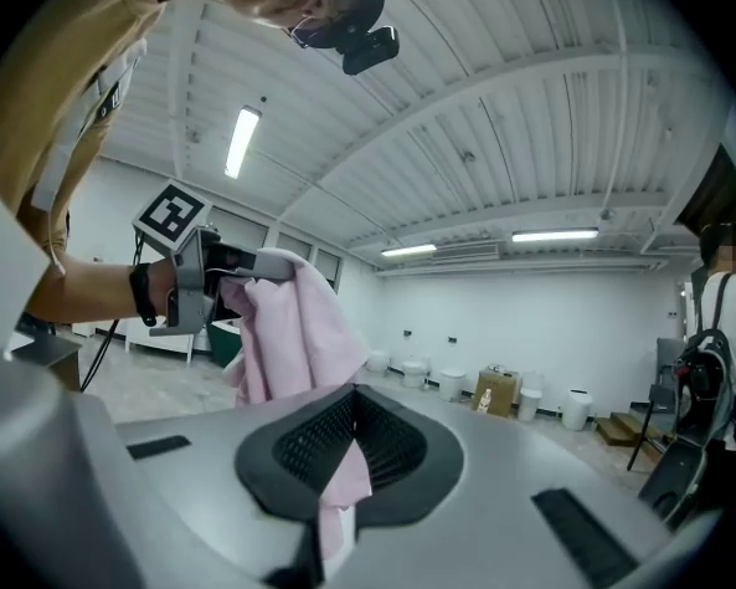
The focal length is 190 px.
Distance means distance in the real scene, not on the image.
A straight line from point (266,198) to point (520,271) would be 4.77 m long.
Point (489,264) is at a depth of 3.11 m.
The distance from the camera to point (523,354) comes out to 2.69 m.
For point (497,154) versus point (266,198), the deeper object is point (266,198).
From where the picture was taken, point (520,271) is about 2.99 m away.
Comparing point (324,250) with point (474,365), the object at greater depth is point (324,250).
